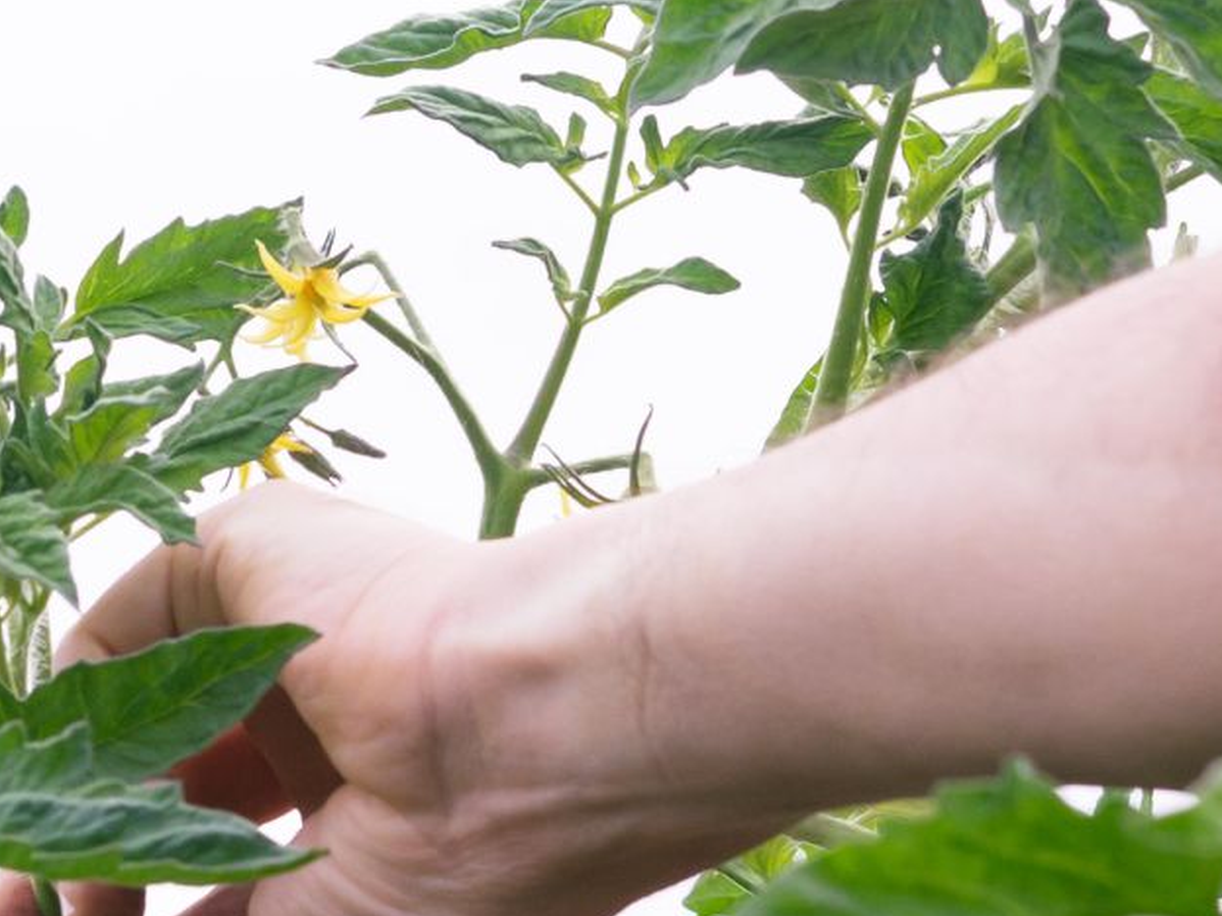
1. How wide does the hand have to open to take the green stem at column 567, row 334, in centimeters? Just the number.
0.5
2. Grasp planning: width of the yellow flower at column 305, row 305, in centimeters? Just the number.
2.4
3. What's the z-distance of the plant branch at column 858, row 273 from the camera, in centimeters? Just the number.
75.9
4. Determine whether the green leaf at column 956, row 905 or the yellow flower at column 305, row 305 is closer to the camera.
green leaf
